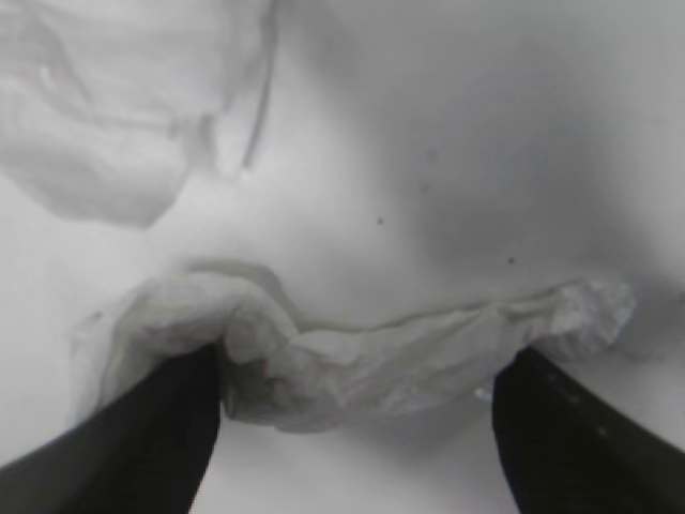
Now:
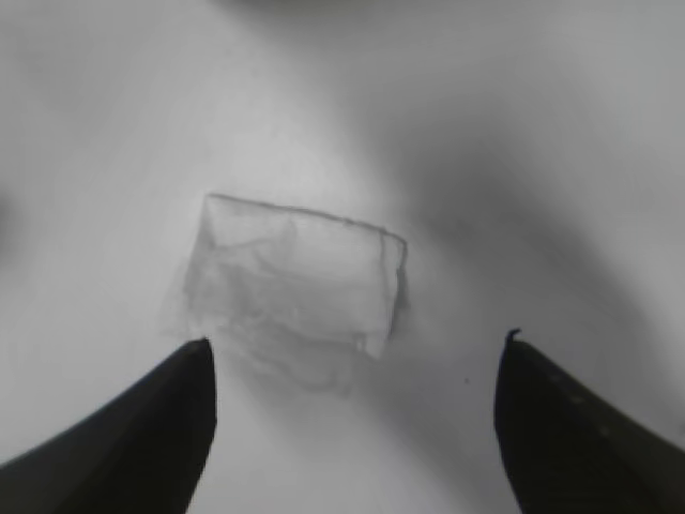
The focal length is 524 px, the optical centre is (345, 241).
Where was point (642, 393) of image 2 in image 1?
[651, 245]
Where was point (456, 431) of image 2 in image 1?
[364, 292]
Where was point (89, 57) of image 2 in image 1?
out of view
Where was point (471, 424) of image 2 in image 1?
[387, 284]
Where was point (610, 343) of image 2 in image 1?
[619, 164]
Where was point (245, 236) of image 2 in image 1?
out of view
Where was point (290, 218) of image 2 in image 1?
out of view
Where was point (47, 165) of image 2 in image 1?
out of view
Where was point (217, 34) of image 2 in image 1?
out of view
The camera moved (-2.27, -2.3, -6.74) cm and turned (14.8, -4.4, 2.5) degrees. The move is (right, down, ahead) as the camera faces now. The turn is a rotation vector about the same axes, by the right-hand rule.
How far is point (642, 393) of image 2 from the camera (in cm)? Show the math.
Same point in image 1: (651, 245)
Lens distortion: small
Corrected for the turn = (651, 245) rotated by (-14.8, 4.4, -2.5) degrees = (722, 372)
Disparity in x = 722 - 642 = 80 px
Pixels from centre = 722 - 345 = 377 px
Depth = (focal length · move right - pixels from centre · move ahead) / disparity = (524 · (-2.27) - 377 · (-6.74)) / 80 = (-1189.48 - (-2540.98)) / 80 = 1351.5 / 80 = 16.9 cm
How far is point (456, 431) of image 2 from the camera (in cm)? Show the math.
Same point in image 1: (364, 292)
Lens distortion: small
Corrected for the turn = (364, 292) rotated by (-14.8, 4.4, -2.5) degrees = (413, 434)
Disparity in x = 413 - 456 = -43 px
Pixels from centre = 413 - 345 = 68 px
Depth = (focal length · move right - pixels from centre · move ahead) / disparity = (524 · (-2.27) - 68 · (-6.74)) / (-43) = (-1189.48 - (-458.32)) / (-43) = -731.16 / (-43) = 17.0 cm
